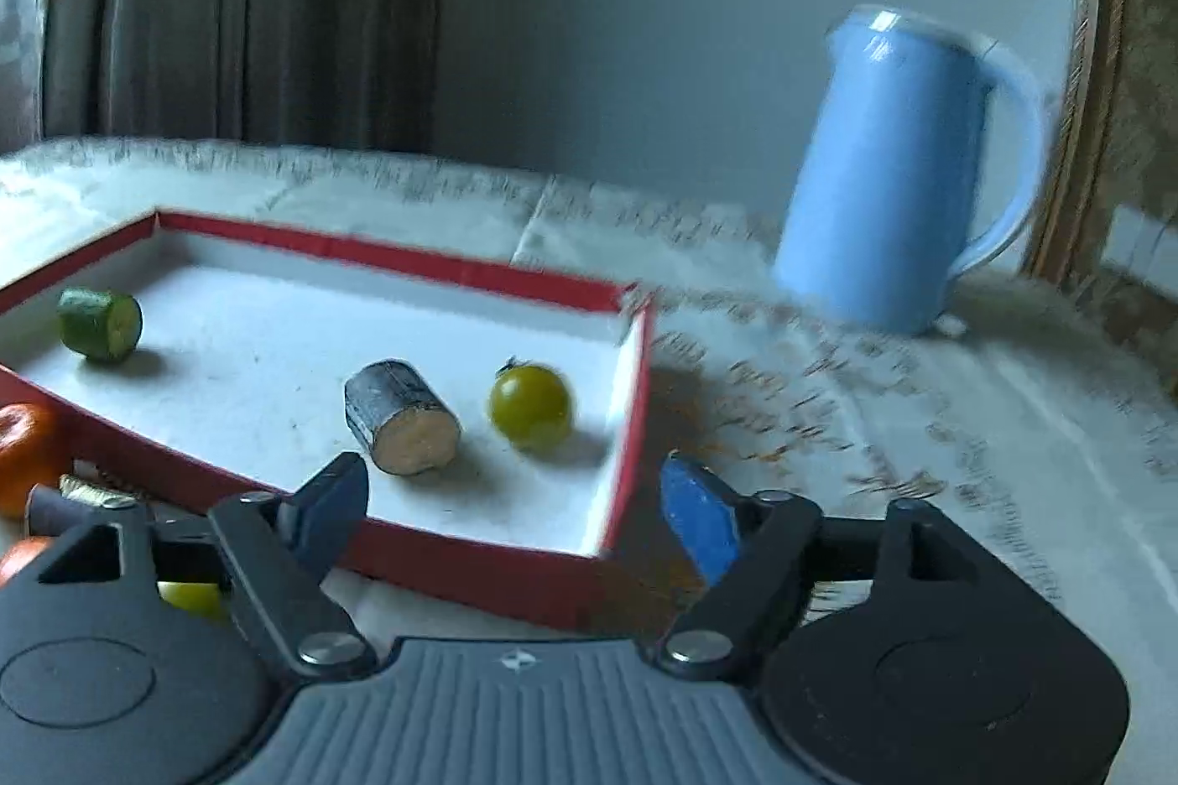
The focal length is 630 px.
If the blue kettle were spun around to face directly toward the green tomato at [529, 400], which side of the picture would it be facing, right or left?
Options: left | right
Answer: left
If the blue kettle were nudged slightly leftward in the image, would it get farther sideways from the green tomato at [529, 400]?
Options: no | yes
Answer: no
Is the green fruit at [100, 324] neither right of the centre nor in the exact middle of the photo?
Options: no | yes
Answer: yes
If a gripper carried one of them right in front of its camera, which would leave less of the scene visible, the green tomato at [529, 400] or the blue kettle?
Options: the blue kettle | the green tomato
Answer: the blue kettle
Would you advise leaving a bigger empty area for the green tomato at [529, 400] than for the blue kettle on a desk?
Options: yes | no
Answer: no
